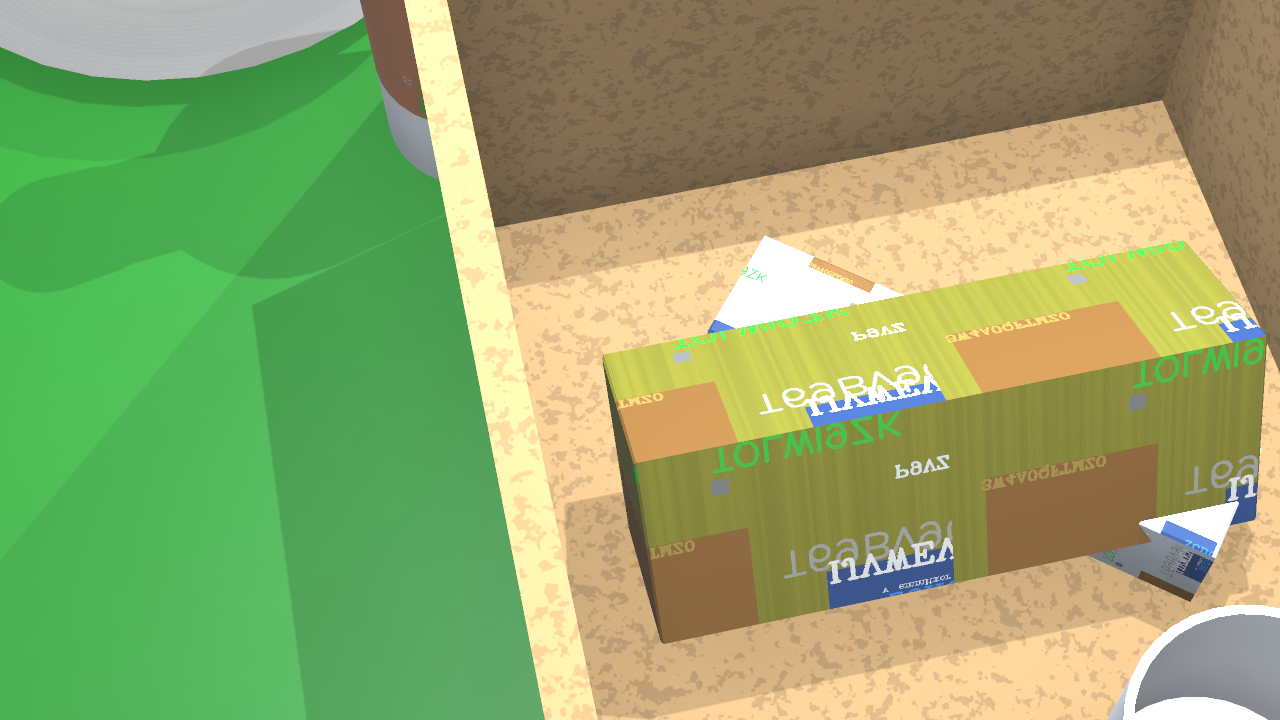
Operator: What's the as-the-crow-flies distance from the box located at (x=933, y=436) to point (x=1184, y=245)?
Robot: About 4.9 in.
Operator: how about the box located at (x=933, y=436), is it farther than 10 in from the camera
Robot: yes
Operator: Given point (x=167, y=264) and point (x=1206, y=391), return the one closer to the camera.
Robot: Point (x=1206, y=391) is the nearer one.
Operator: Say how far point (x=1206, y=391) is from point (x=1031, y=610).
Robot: About 4.0 in, straight-line.
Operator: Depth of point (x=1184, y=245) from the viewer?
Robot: Around 26.0 in.
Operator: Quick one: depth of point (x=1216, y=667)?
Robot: The camera is 24.5 in from point (x=1216, y=667).
